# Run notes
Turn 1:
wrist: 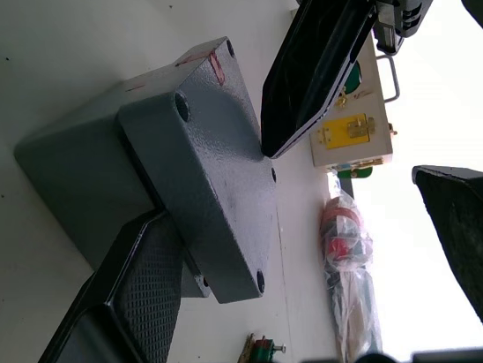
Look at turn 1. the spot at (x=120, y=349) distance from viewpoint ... 2.5 inches
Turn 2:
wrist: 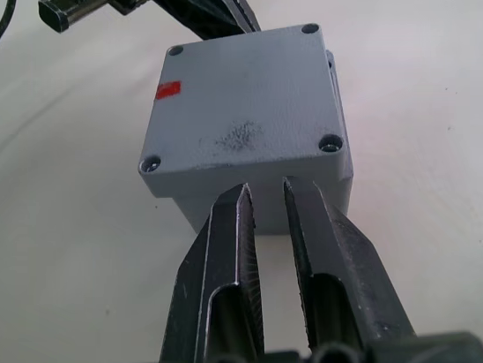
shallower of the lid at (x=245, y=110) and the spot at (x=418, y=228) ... the lid at (x=245, y=110)
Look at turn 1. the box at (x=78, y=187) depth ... 3.8 inches
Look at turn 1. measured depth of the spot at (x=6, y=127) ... 3.6 inches
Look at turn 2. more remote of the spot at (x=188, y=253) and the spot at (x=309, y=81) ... the spot at (x=309, y=81)
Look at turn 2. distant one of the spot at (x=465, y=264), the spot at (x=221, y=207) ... the spot at (x=465, y=264)
